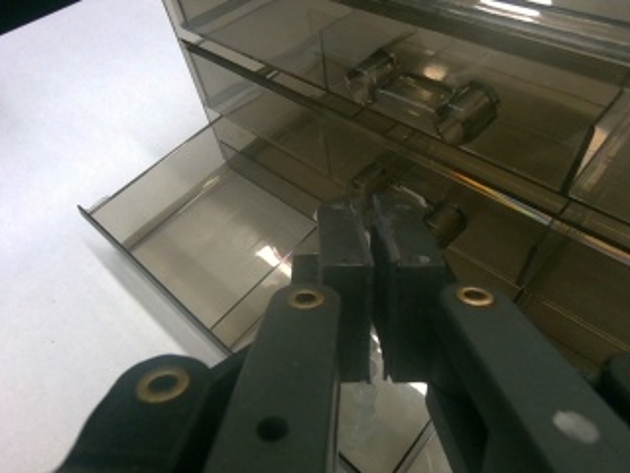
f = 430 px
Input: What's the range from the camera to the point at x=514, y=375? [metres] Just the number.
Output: 0.055
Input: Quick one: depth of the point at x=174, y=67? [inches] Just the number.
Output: 11.5
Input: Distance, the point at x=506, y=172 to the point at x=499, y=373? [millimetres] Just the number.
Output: 57
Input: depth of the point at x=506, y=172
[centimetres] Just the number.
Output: 9.8
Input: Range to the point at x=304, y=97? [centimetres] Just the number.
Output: 13.5
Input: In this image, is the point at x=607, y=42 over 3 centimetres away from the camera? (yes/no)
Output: yes
